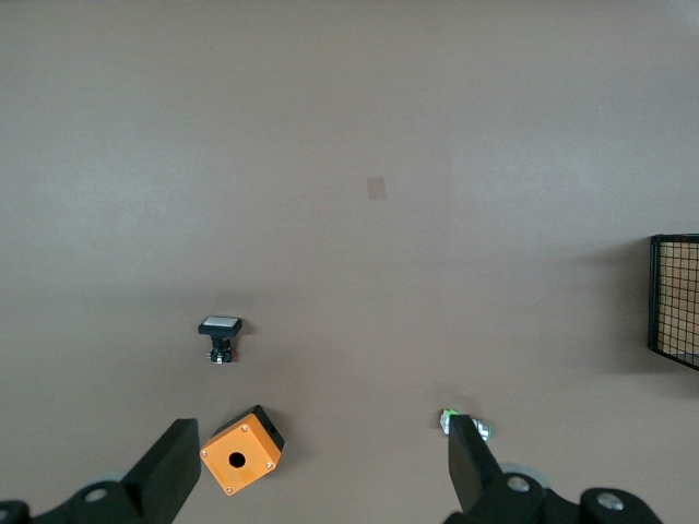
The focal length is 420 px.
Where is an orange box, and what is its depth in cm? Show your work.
Pixel: (244, 450)
Endpoints: (226, 425), (261, 477)
Apparent size = sqrt((261 - 226)**2 + (477 - 425)**2) = 63 px
Real size ~ 7.9 cm
Distance from the camera = focal length * real size / apparent size = 420 * 7.9 / 63 = 52.7 cm
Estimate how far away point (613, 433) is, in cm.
58.5
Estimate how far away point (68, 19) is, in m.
0.562
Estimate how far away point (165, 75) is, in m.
0.565
